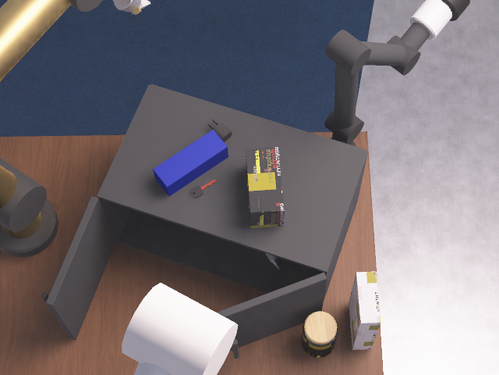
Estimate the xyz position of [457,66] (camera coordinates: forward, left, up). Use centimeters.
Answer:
(322.7, -71.0, 41.1)

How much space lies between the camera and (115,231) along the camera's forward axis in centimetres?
193.3

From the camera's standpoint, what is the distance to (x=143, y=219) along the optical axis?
1.995 metres

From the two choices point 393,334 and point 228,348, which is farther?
point 393,334

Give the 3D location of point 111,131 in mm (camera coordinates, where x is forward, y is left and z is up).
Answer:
(2529, 370, 149)

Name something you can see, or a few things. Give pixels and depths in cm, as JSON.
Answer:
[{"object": "block", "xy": [191, 162], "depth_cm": 175.2}, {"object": "plug", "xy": [221, 131], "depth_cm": 180.3}]

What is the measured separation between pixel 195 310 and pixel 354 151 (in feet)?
2.785

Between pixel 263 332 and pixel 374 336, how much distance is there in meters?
0.217

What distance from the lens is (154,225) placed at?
1.988 m

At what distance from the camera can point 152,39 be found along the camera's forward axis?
7.005 ft

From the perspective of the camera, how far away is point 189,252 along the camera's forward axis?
196.1 cm

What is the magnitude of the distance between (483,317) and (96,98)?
4.408 feet

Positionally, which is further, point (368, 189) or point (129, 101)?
point (129, 101)

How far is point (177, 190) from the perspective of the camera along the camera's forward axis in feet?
5.812

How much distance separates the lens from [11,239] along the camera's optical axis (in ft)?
6.401

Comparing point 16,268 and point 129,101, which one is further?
point 129,101

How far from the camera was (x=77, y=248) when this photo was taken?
68.29 inches

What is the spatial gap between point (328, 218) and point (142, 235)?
439 millimetres
